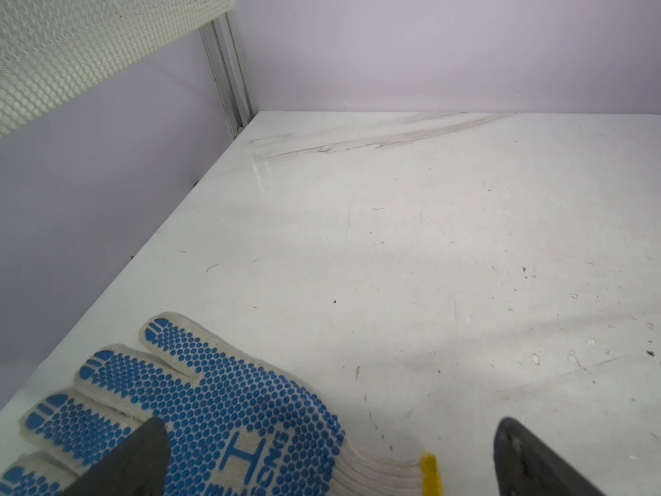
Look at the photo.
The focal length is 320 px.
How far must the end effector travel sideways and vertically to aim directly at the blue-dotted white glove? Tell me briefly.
29mm left and 64mm down, roughly.

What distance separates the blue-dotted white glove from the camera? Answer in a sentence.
I'd say 147mm.

